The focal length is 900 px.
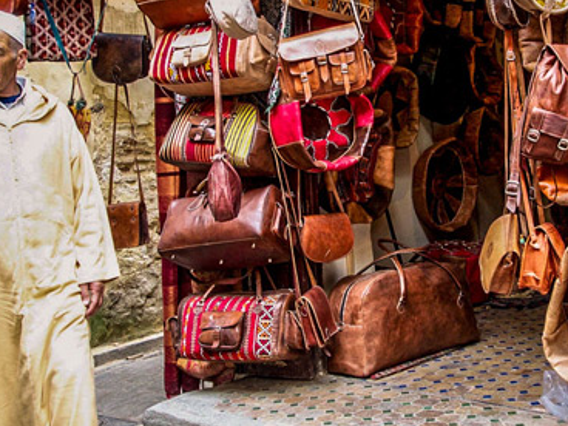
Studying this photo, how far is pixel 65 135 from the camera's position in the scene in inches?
147

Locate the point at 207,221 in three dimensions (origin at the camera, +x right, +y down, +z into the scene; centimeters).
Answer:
(-36, 4, 440)

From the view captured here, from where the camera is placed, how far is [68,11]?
5230mm

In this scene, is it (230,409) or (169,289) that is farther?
(169,289)

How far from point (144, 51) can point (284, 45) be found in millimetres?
1446

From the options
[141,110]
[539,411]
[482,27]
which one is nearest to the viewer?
[539,411]

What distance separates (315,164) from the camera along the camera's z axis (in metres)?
4.42

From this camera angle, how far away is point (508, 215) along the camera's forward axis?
3.67 metres

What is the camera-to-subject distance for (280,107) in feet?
14.3

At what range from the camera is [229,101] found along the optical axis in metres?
4.73

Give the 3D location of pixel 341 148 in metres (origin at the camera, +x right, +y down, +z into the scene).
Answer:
(0.29, -0.32, 4.55)

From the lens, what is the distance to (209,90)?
4.59 metres

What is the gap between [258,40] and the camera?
14.3 feet

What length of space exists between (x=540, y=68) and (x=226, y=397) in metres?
2.24

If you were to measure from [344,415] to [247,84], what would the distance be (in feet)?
5.42

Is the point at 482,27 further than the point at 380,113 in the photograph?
Yes

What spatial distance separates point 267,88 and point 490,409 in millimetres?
1887

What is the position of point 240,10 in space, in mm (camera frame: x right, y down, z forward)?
(-188, -877, 3918)

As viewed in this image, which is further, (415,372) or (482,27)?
(482,27)

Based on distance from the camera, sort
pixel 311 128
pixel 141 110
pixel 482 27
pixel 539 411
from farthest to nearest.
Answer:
pixel 141 110, pixel 482 27, pixel 311 128, pixel 539 411

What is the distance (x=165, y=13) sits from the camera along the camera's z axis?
4.65 m

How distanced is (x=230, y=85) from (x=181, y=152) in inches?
17.4

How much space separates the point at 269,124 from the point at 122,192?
3655 mm
